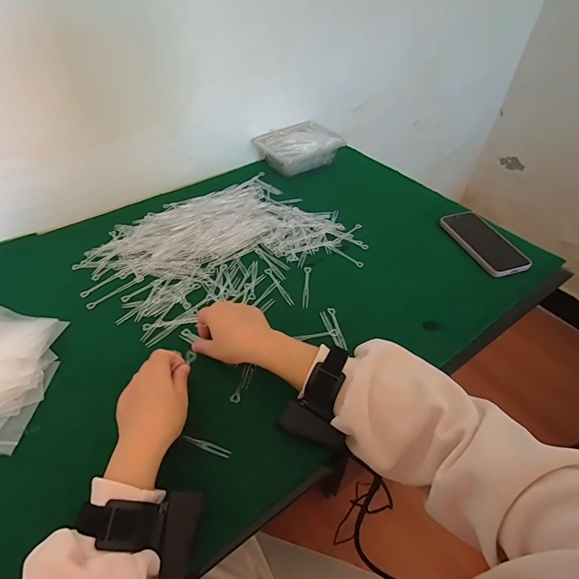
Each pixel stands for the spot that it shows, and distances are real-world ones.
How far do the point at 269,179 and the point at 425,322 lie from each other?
17.75 inches

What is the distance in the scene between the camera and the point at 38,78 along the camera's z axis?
52.8cm

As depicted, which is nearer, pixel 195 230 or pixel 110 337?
pixel 110 337

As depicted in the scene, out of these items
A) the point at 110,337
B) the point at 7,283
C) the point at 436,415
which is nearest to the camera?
the point at 436,415

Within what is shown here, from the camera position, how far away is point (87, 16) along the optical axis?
0.521 metres

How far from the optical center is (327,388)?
0.401 meters

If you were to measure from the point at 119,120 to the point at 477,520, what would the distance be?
2.351 ft

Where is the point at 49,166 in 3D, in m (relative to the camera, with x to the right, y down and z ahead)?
(-0.392, -0.200, 0.592)

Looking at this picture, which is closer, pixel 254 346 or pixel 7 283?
pixel 254 346

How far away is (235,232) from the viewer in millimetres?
639

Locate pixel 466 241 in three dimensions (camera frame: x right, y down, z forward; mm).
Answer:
(305, -84, 646)

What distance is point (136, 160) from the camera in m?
0.667

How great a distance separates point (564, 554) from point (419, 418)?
0.142 m

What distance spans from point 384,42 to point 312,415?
1.061 meters

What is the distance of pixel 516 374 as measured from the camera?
4.205 feet

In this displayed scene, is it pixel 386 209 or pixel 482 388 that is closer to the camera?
pixel 386 209

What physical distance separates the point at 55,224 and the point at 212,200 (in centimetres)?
28.0

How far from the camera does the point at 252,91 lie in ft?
2.523

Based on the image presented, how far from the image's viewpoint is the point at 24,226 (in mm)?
616

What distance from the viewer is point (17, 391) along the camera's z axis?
17.05 inches

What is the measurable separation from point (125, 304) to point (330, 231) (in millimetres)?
367

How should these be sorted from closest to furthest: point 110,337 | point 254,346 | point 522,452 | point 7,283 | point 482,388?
point 522,452 < point 254,346 < point 110,337 < point 7,283 < point 482,388

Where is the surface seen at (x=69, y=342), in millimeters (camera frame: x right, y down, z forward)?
(-299, 72, 495)
